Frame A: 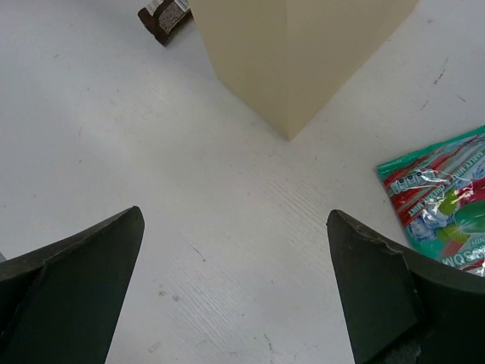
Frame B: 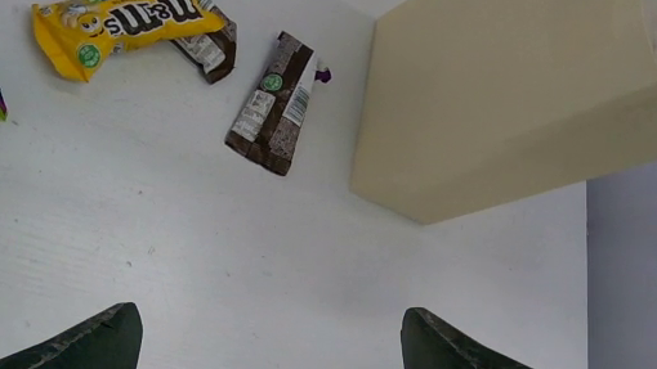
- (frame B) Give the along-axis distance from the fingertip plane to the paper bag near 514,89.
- Around 24.1 cm to go.
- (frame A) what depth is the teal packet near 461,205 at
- 30.5 cm or so.
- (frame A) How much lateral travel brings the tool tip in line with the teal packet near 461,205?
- 20.2 cm right, roughly.
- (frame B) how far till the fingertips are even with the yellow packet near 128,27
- 26.8 cm forward.
